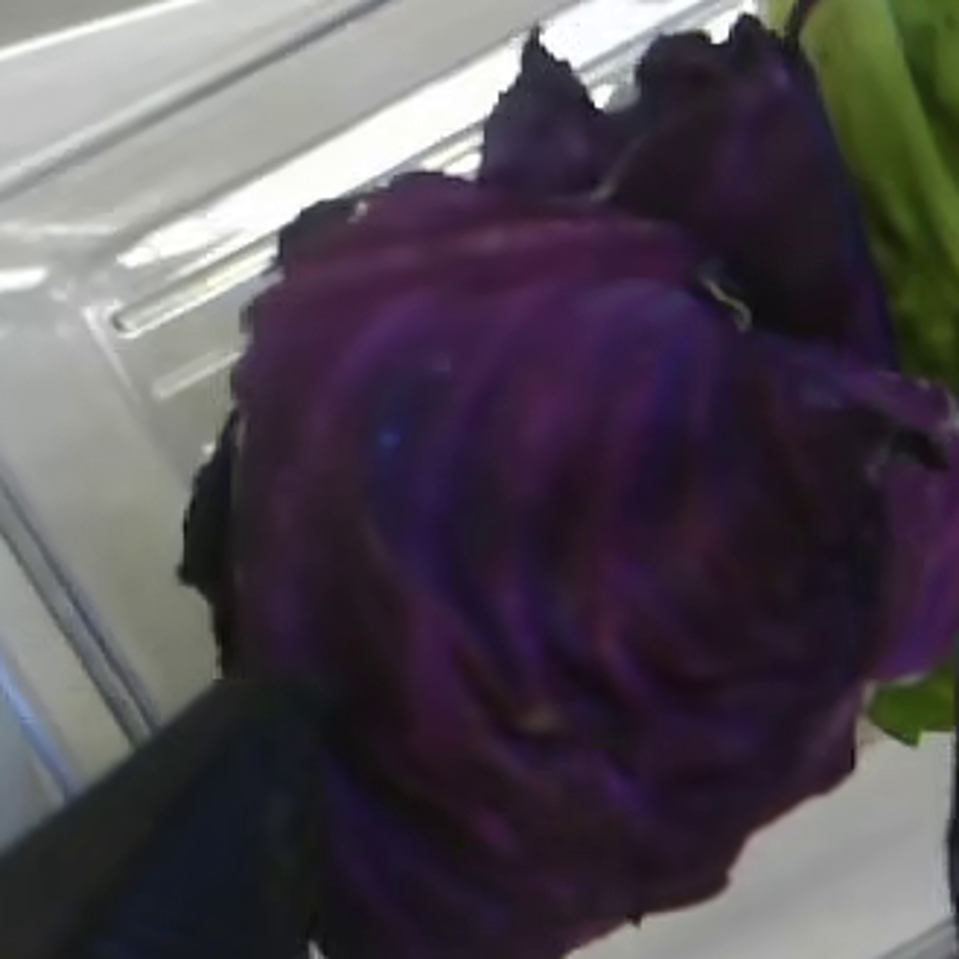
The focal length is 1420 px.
The gripper's remaining advance to be level with the purple cabbage @ (x=572, y=584) is 49 mm.
The left/right gap between the gripper fingers and the purple cabbage @ (x=572, y=584) measures 7 mm to the left.
